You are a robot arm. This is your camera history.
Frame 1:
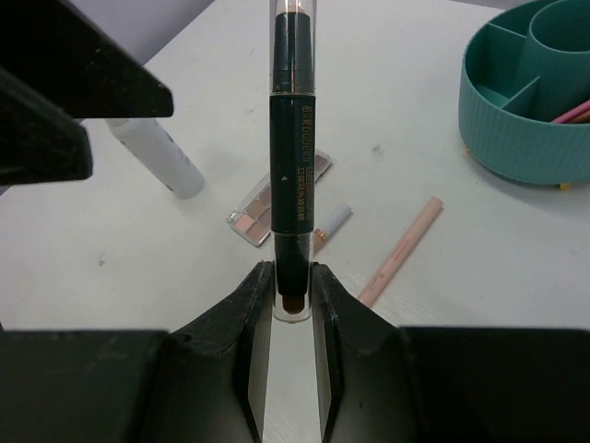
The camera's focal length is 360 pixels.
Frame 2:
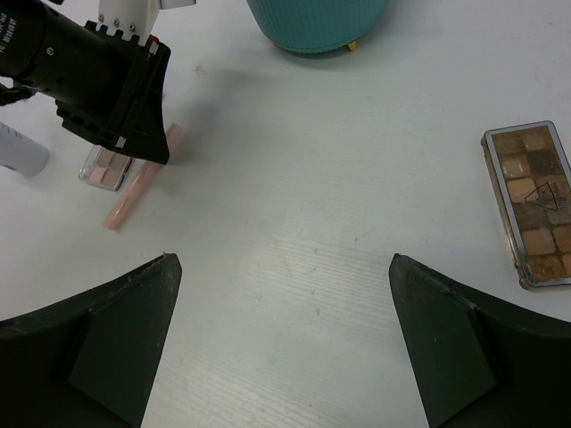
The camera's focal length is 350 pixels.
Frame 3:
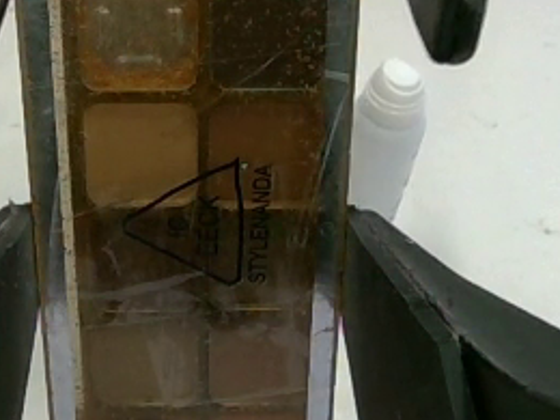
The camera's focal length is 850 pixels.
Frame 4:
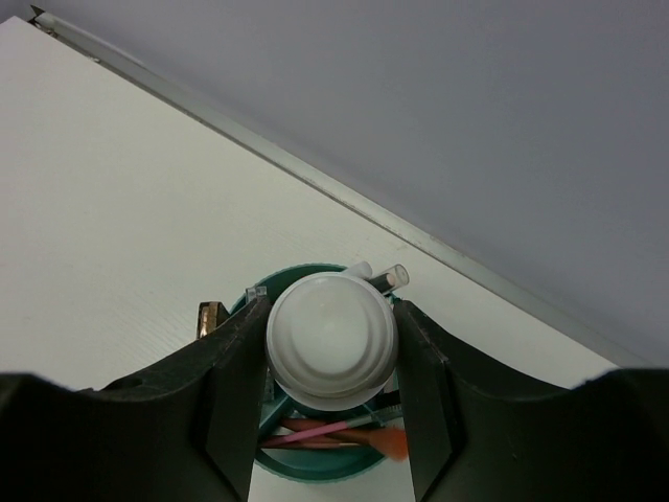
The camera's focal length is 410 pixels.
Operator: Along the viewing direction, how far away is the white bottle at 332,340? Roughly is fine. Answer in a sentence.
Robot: The photo places the white bottle at 332,340 at a depth of 12 centimeters.
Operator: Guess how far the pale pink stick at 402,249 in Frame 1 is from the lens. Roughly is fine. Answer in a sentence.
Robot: The pale pink stick at 402,249 in Frame 1 has a depth from the camera of 34 centimeters.
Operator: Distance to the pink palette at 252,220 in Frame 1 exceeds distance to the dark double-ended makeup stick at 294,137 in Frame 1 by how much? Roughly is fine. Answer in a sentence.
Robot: The distance from the camera to the pink palette at 252,220 in Frame 1 exceeds that to the dark double-ended makeup stick at 294,137 in Frame 1 by 28 centimeters.
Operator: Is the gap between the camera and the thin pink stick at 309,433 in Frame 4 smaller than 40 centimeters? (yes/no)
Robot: Yes.
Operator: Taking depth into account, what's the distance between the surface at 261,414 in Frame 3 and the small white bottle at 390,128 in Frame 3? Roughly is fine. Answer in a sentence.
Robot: In the real scene, the surface at 261,414 in Frame 3 and the small white bottle at 390,128 in Frame 3 are separated by 33 centimeters, point to point.
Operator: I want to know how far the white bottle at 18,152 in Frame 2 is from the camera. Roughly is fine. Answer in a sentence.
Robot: The white bottle at 18,152 in Frame 2 appears at a camera distance of 39 centimeters.
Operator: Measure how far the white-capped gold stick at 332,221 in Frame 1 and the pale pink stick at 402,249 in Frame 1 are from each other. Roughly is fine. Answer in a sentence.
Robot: The segment joining the white-capped gold stick at 332,221 in Frame 1 and the pale pink stick at 402,249 in Frame 1 has a length of 8 centimeters.
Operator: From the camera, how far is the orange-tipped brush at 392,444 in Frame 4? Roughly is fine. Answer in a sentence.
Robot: The camera sees the orange-tipped brush at 392,444 in Frame 4 at a depth of 26 centimeters.
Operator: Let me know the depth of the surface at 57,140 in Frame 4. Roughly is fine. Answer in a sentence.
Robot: The distance between the lens and the surface at 57,140 in Frame 4 is 47 centimeters.
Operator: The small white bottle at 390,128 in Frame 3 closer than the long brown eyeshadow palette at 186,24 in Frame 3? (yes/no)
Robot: No.
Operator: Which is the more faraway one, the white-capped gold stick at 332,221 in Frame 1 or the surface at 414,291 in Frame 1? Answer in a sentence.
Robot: Out of the white-capped gold stick at 332,221 in Frame 1 and the surface at 414,291 in Frame 1, the one further from the camera is the white-capped gold stick at 332,221 in Frame 1.
